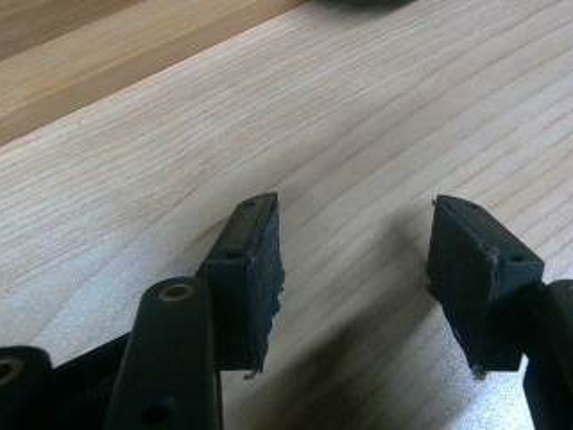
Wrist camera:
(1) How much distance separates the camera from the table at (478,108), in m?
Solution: 0.123 m
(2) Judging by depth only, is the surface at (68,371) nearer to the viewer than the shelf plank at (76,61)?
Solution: yep
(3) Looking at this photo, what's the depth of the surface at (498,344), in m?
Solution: 0.070 m
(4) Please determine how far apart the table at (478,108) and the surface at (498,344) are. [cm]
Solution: 8.4 cm
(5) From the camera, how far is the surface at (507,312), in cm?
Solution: 6.7 cm
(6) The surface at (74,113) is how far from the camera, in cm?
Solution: 13.3 cm
